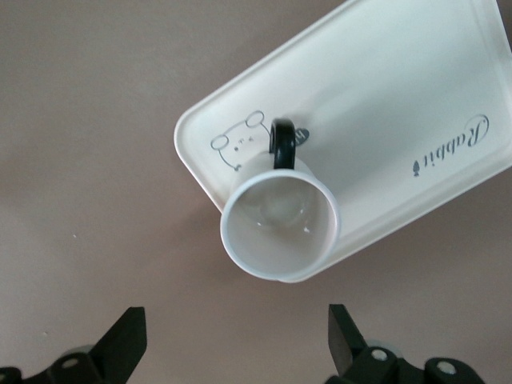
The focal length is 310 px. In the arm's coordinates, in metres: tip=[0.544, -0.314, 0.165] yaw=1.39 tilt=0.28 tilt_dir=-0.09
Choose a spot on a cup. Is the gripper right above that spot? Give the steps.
Cup: pixel (280, 225)
Where the gripper would land: (243, 197)
Offset right in the image ≈ 0.038 m
Offset up in the image ≈ -0.034 m
Image right, in the arm's axes = (cos(yaw), sin(yaw)) = (cos(1.39), sin(1.39)) = (0.180, 0.984)
Image up, in the arm's axes = (-sin(yaw), cos(yaw)) = (-0.984, 0.180)
Move = offset right × image right + offset up × image up = 0.038 × (0.180, 0.984) + (-0.034) × (-0.984, 0.180) = (0.040, 0.031) m
Goal = tip + move = (0.544, -0.314) + (0.040, 0.031) = (0.584, -0.283) m
Length of the move = √(0.040² + 0.031²) = 0.051 m
Lined up (within 0.02 m)? 0.051 ≥ 0.02, so no
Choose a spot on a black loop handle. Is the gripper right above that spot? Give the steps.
Black loop handle: pixel (282, 144)
Where the gripper would land: (243, 197)
Offset right in the image ≈ 0.032 m
Offset up in the image ≈ 0.068 m
Image right, in the arm's axes = (cos(yaw), sin(yaw)) = (cos(1.39), sin(1.39)) = (0.180, 0.984)
Image up, in the arm's axes = (-sin(yaw), cos(yaw)) = (-0.984, 0.180)
Move = offset right × image right + offset up × image up = 0.032 × (0.180, 0.984) + 0.068 × (-0.984, 0.180) = (-0.061, 0.044) m
Goal = tip + move = (0.544, -0.314) + (-0.061, 0.044) = (0.483, -0.270) m
Length of the move = √((-0.061)² + 0.044²) = 0.075 m
Lined up (within 0.02 m)? 0.075 ≥ 0.02, so no
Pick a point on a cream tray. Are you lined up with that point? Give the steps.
Cream tray: pixel (416, 89)
Where the gripper would land: (243, 197)
Offset right in the image ≈ 0.167 m
Offset up in the image ≈ 0.103 m
Image right, in the arm's axes = (cos(yaw), sin(yaw)) = (cos(1.39), sin(1.39)) = (0.180, 0.984)
Image up, in the arm's axes = (-sin(yaw), cos(yaw)) = (-0.984, 0.180)
Move = offset right × image right + offset up × image up = 0.167 × (0.180, 0.984) + 0.103 × (-0.984, 0.180) = (-0.071, 0.183) m
Goal = tip + move = (0.544, -0.314) + (-0.071, 0.183) = (0.473, -0.131) m
Length of the move = √((-0.071)² + 0.183²) = 0.196 m
Lined up (within 0.02 m)? 0.196 ≥ 0.02, so no
